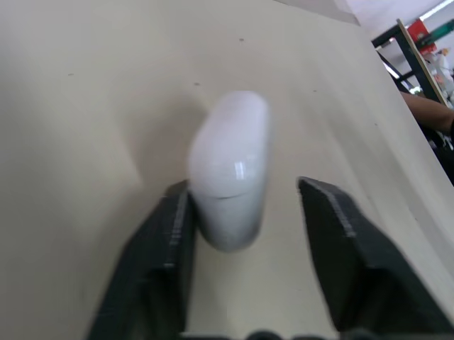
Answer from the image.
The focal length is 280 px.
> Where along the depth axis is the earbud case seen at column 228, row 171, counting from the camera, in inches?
Depth: 3.0 in.
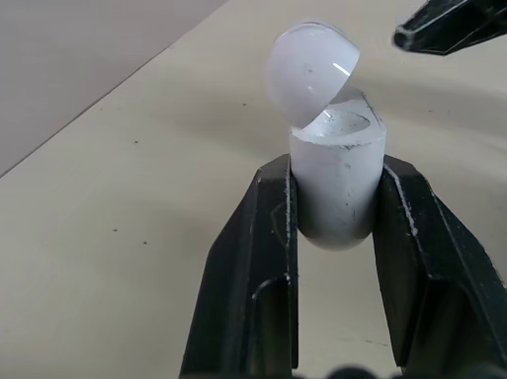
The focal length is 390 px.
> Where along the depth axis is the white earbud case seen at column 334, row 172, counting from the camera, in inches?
Depth: 3.0 in.
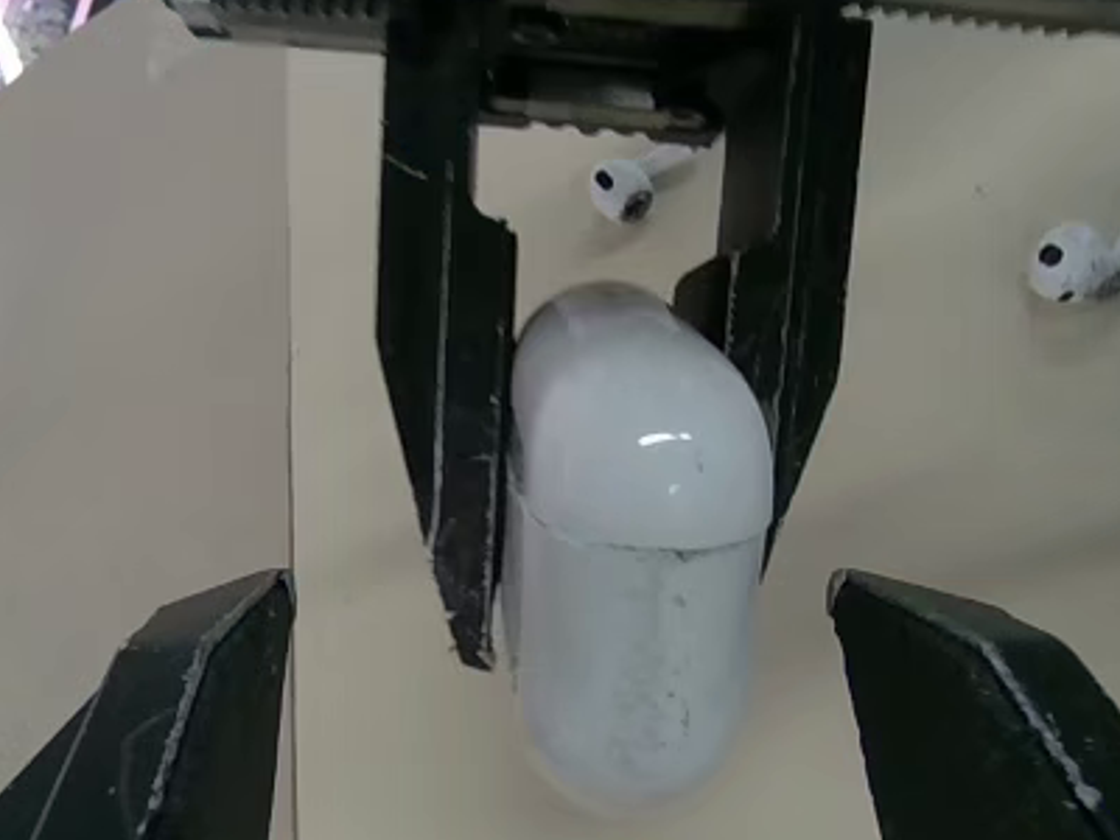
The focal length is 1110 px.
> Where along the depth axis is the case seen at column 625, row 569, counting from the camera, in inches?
Depth: 3.9 in.
